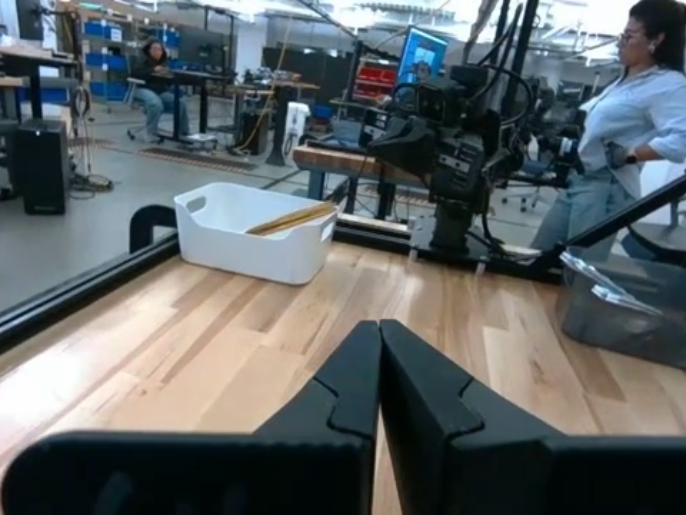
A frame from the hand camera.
Estimate depth: point (x=33, y=80). About 3.65 meters.
From this vantage point, how far off is point (x=159, y=185)? About 4.35 meters.
how far away is point (x=43, y=231) from the camera in this shot About 2.96 meters.
In terms of depth, which comes first from the camera: point (x=67, y=253) or point (x=156, y=296)? Point (x=156, y=296).
Give the depth of point (x=386, y=334) relative to the camera. About 0.10 meters.
distance camera point (x=136, y=93) About 5.27 meters.
Point (x=33, y=80) from point (x=159, y=185), distance? About 1.25 meters.
